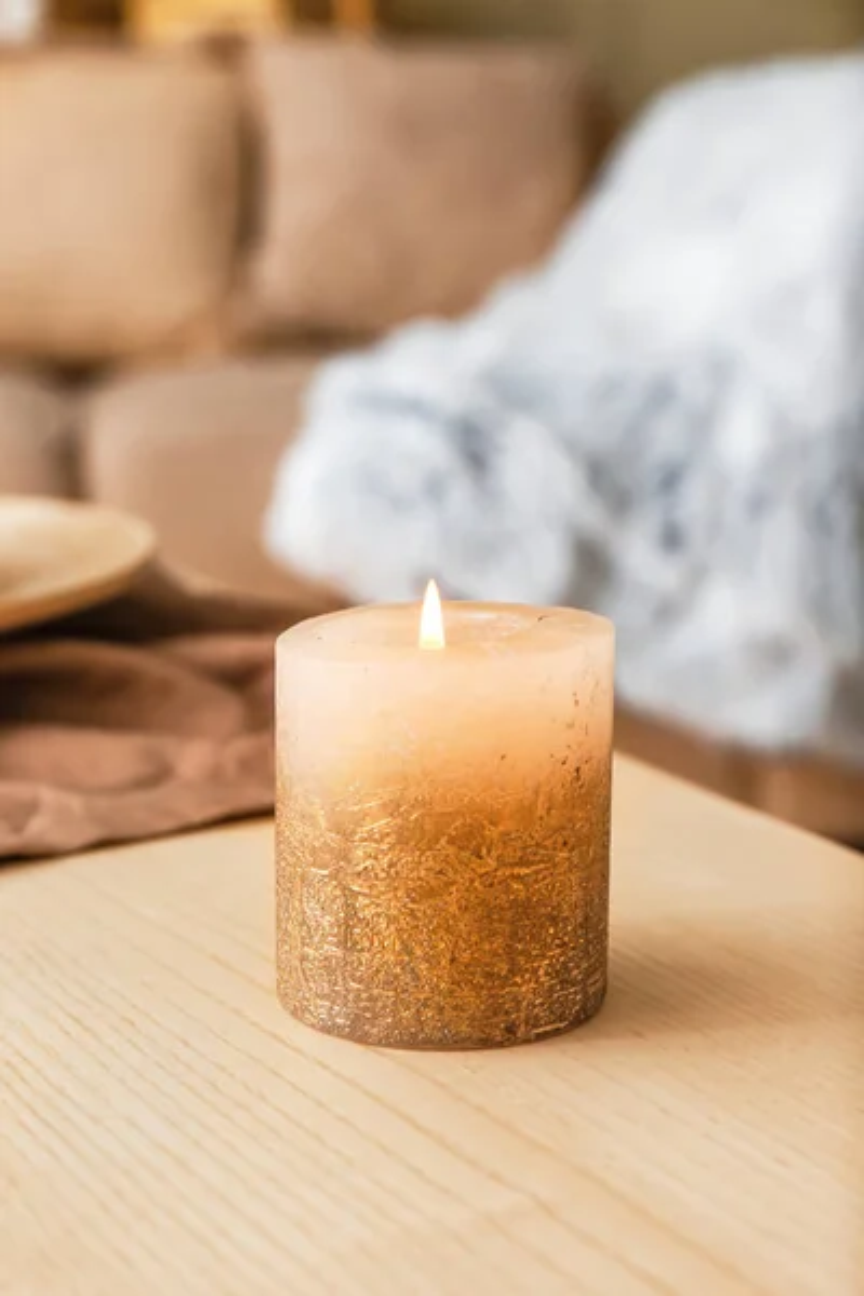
[request] will need to grip the burning candle at <441, 819>, how wide is it
I need it in millimetres.
[reply] 66 millimeters
[request] please estimate depth for the burning candle at <441, 819>
I need it in millimetres.
[reply] 545 millimeters
